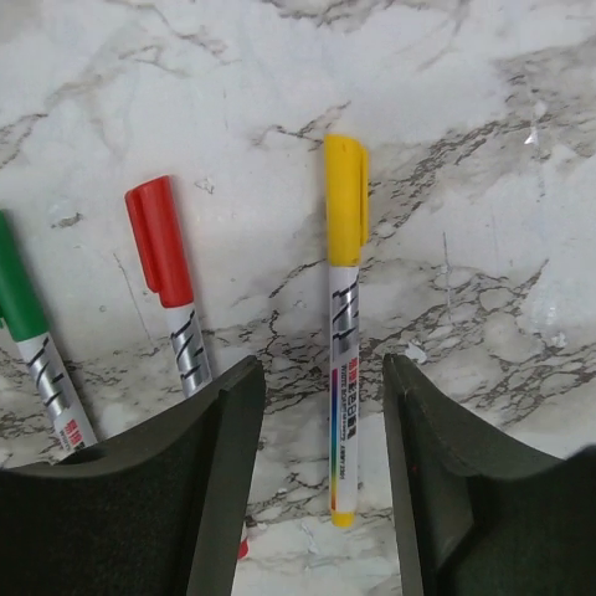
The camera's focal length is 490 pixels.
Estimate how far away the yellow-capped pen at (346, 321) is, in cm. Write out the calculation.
Real size ≈ 14.1 cm
Edges: (346, 135), (346, 527)
Size in pixels = 527 - 135 = 392 px
Distance = focal length × real size / size in pixels = 490 × 14.1 / 392 = 17.6 cm
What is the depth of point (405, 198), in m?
0.17
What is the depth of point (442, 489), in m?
0.07
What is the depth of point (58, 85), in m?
0.15
